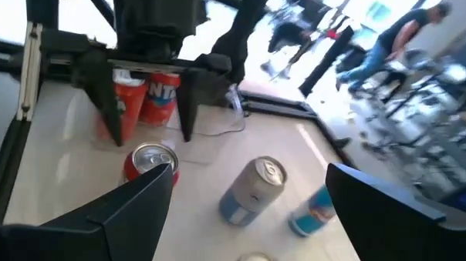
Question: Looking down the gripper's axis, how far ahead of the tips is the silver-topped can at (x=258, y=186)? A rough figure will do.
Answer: 0.20m.

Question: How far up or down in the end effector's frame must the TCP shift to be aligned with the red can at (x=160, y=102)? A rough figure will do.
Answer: Down: 0.05m.

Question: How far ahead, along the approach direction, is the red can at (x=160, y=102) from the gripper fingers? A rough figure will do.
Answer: 0.34m.

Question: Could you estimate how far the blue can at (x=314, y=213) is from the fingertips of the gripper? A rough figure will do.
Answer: 0.36m.

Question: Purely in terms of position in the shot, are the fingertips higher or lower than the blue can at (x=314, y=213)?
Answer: Higher.

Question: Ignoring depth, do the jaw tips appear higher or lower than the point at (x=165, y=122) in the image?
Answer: Lower.

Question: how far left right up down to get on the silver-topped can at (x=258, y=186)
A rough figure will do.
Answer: Right: 0.03m, then down: 0.14m.

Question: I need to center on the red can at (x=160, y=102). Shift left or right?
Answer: Left.

